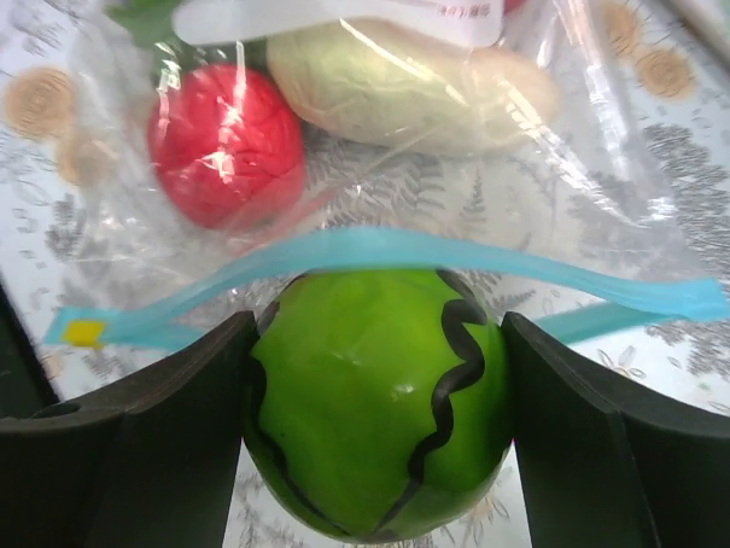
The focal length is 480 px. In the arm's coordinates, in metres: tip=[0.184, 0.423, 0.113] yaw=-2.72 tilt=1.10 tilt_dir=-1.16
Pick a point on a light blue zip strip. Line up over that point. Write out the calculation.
Light blue zip strip: at (272, 261)
Where the gripper would land: (382, 324)
Error right in the image ~ -0.053 m
Error up in the image ~ 0.037 m
Image right, in the arm's axes = (cos(yaw), sin(yaw)) = (cos(-2.72), sin(-2.72)) = (-0.912, -0.409)
Image up, in the arm's axes = (-sin(yaw), cos(yaw)) = (0.409, -0.912)
Move = error right * image right + error up * image up = -0.053 * (-0.912, -0.409) + 0.037 * (0.409, -0.912) = (0.063, -0.012) m
New position = tip + move = (0.184, 0.423) + (0.063, -0.012) = (0.247, 0.411) m
Distance to move = sqrt(0.063**2 + (-0.012)**2) = 0.064 m
Lined up before moving (within 0.02 m)? 0.064 >= 0.02, so no
